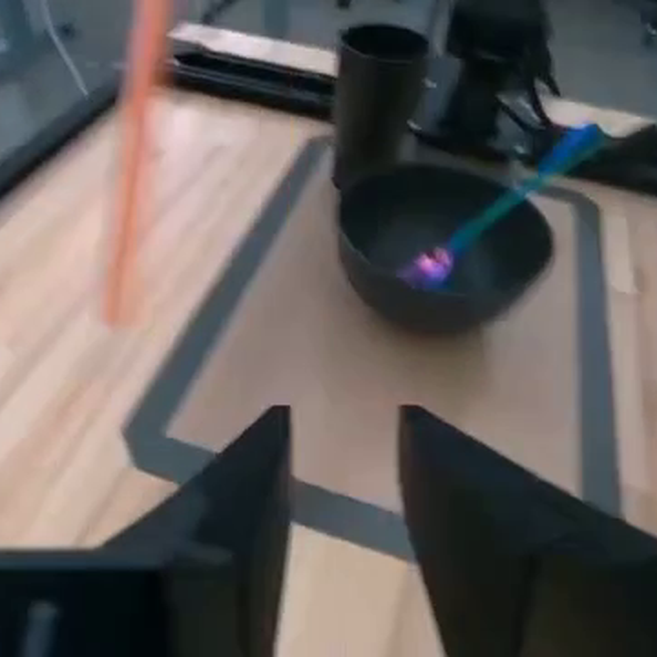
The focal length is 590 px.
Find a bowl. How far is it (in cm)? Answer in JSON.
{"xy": [409, 201], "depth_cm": 46.0}
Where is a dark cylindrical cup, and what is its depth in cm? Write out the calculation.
Location: (382, 48)
Edges: (335, 102), (411, 111)
Size in pixels = sqrt((411 - 335)**2 + (111 - 102)**2) = 77 px
Actual size ~ 6.3 cm
Distance = focal length * actual size / size in pixels = 590 * 6.3 / 77 = 48.3 cm
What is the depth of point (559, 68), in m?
2.979
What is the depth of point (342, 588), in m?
0.302
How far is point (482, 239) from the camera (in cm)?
45.0
